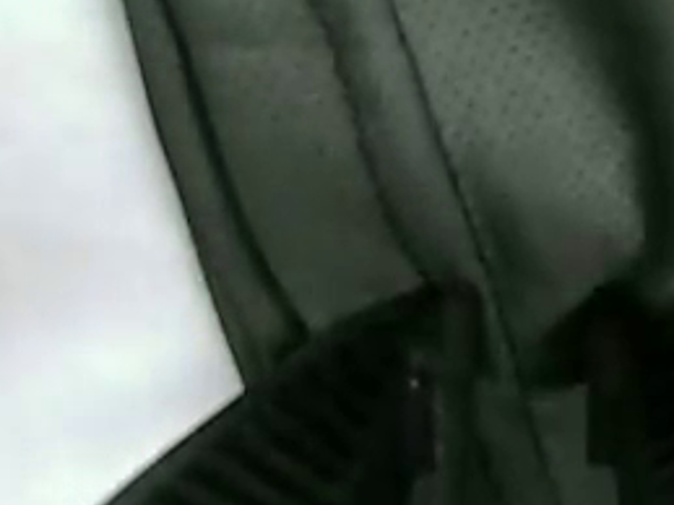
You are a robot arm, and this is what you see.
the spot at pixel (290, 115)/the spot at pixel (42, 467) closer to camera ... The spot at pixel (290, 115).
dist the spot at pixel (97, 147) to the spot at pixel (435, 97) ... 3.5 cm.
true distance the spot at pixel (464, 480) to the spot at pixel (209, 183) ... 4.3 cm.
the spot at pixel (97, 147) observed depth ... 12.4 cm.
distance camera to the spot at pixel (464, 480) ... 13.1 cm.
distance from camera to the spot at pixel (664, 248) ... 12.0 cm.
